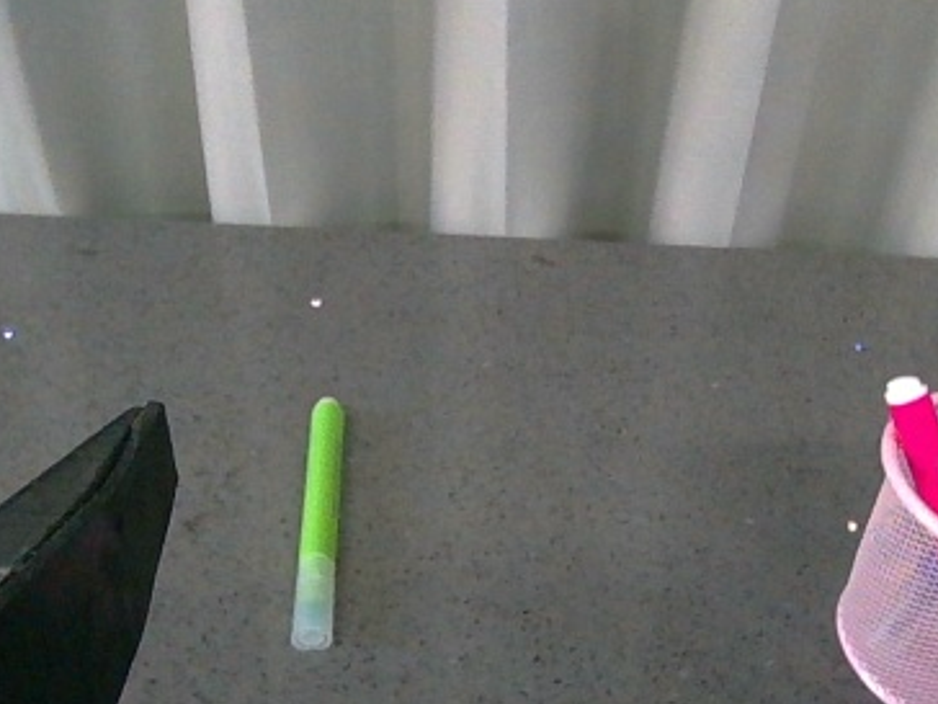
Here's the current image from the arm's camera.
- pre-approach end effector alignment for the green marker: 8 centimetres left; 26 centimetres down
- the green marker depth along approach from the jaw tips: 26 centimetres
